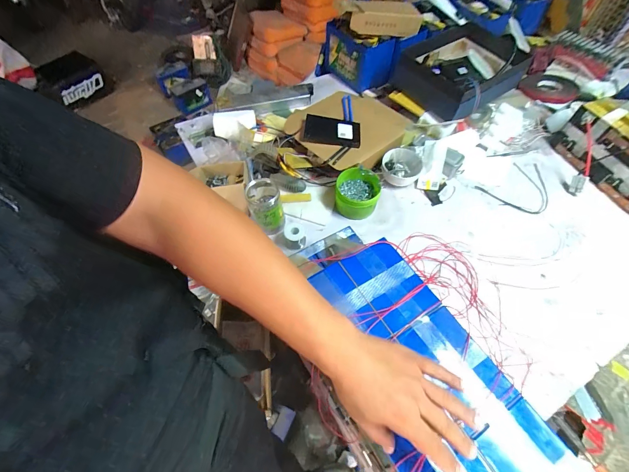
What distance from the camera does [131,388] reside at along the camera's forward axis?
0.241m

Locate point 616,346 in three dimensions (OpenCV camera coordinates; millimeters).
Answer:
(643, 235, 668)

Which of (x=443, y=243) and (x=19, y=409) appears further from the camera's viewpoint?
(x=443, y=243)

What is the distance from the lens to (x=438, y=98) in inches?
37.44

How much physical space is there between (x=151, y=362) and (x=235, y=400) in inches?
6.69

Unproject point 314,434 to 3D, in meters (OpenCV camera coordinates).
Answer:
(-0.001, 0.733, 1.162)

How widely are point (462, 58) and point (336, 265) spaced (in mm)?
899

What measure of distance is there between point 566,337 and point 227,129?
1.004m

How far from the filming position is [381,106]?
101.2 cm

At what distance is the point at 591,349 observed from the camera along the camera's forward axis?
0.647 m

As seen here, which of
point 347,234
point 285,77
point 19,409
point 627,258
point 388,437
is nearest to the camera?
point 19,409

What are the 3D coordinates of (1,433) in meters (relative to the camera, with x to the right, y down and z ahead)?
(-0.163, 0.103, 0.163)

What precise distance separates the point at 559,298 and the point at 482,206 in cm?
29.1

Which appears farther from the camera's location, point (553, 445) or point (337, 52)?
point (337, 52)

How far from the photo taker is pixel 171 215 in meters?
0.288

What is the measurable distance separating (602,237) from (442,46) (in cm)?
72.4

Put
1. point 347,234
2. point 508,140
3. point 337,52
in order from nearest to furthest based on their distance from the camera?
point 347,234, point 508,140, point 337,52

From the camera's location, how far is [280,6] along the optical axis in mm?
2391

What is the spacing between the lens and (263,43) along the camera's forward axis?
2206mm

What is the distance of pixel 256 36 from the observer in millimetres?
2289

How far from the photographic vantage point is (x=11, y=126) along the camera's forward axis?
8.16 inches

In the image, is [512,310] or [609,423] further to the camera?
[609,423]

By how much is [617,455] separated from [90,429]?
169.6cm
